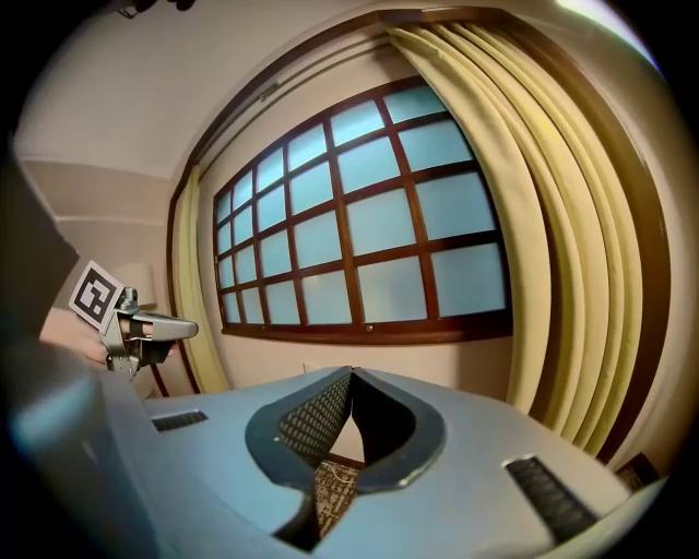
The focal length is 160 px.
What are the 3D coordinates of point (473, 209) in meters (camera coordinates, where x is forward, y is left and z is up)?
(0.443, -0.407, 0.238)

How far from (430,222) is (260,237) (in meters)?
0.843

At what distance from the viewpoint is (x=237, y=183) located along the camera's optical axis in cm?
94.1

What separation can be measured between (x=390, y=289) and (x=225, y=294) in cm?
117.1

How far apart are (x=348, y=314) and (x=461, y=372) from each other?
0.475 m

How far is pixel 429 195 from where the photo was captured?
49.7cm

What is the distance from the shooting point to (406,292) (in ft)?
1.809

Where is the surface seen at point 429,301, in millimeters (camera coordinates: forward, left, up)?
(518, -267, -71)

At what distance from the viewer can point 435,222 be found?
498 millimetres

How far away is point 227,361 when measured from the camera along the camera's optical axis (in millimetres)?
1109

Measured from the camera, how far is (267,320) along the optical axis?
2.786 feet

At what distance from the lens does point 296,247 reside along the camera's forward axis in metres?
0.734

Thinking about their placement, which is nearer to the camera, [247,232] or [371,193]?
[371,193]

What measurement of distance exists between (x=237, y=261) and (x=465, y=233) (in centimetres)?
121.7

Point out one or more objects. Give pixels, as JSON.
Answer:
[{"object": "window", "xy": [360, 240]}]

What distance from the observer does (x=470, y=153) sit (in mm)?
419

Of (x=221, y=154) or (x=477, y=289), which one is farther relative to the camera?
(x=221, y=154)
